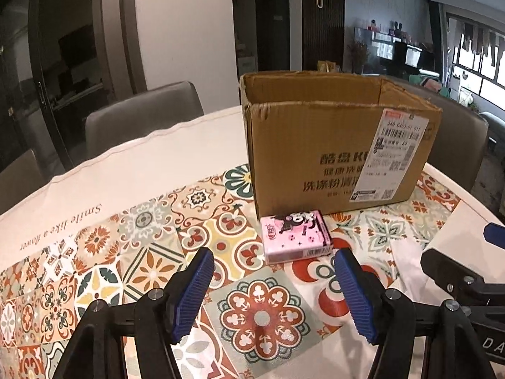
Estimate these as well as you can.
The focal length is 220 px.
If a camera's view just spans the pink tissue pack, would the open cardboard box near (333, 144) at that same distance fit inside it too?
no
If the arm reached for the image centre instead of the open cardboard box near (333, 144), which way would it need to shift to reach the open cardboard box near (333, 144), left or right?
right
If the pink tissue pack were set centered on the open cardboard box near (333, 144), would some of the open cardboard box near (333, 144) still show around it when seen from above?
yes
